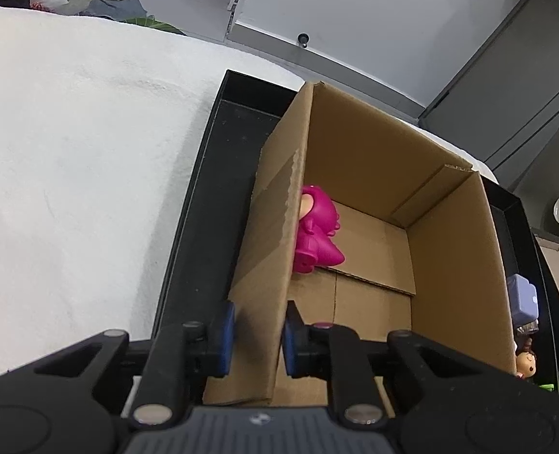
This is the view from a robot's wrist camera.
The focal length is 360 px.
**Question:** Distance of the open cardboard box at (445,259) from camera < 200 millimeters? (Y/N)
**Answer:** N

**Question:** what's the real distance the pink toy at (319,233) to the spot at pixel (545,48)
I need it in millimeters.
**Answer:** It comes to 1299 millimeters.

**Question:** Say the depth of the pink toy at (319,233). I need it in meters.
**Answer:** I'd say 0.235 meters.

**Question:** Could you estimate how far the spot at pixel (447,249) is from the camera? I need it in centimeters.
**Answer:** The camera is 27.1 centimeters from the spot at pixel (447,249).

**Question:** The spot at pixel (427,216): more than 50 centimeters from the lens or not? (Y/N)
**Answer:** N

